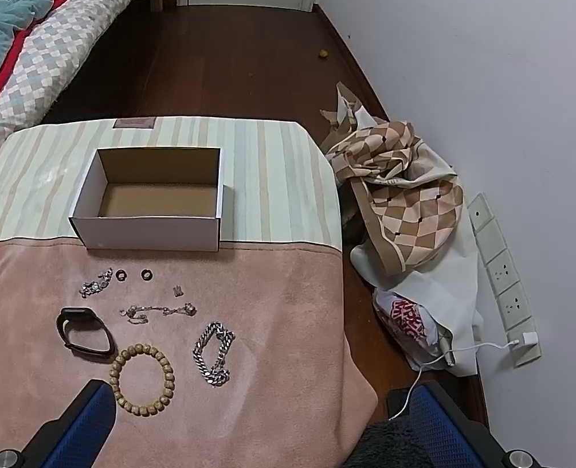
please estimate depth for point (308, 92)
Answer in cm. 148 cm
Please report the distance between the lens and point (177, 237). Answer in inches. 16 in
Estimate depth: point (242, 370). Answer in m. 0.36 m
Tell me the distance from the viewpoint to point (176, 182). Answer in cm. 48 cm
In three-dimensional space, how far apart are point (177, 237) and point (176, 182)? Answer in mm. 115 mm
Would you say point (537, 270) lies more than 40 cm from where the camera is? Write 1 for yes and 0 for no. 1
